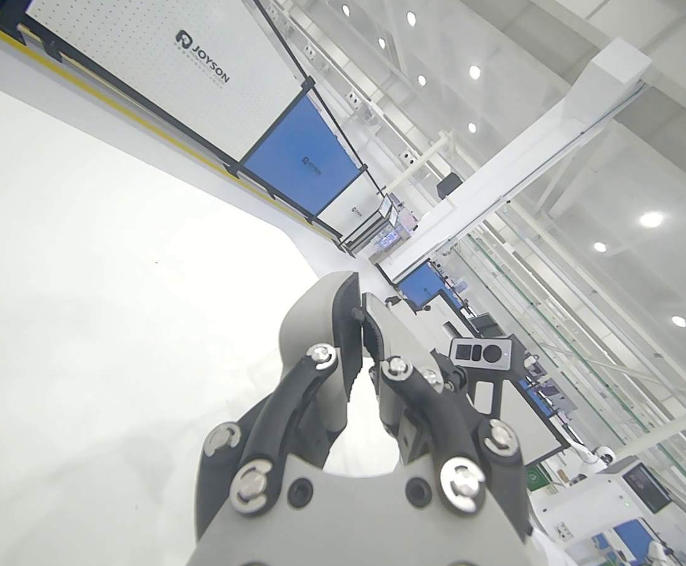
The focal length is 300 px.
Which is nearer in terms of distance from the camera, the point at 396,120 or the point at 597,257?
the point at 597,257

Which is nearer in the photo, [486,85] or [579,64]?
[579,64]

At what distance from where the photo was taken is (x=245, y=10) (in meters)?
1.638

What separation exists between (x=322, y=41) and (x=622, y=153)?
15.325ft

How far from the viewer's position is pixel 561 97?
8.693ft

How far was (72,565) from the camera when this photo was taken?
0.130m

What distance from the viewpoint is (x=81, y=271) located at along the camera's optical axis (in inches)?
9.61

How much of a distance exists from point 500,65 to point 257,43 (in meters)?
2.689

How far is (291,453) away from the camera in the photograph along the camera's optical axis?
0.074 m

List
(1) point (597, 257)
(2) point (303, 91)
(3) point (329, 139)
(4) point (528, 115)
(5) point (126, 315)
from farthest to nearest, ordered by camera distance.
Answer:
(1) point (597, 257) > (4) point (528, 115) > (3) point (329, 139) > (2) point (303, 91) > (5) point (126, 315)

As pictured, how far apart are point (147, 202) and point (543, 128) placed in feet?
10.436

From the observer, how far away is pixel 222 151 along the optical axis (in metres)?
2.251

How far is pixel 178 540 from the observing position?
0.563 feet

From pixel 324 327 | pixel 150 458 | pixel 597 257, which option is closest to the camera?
pixel 324 327

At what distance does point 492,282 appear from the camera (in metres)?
4.788

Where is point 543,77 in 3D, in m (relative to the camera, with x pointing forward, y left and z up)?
(2.664, -1.950, 2.004)

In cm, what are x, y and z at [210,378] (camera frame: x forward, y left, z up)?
(27.6, 12.7, -9.2)

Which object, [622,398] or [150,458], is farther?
[622,398]

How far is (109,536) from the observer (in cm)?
14.9

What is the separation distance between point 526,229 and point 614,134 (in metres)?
1.951

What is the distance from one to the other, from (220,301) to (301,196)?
9.358ft

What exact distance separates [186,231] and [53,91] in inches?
66.23

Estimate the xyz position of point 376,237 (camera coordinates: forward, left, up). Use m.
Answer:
(4.051, -0.484, 0.635)
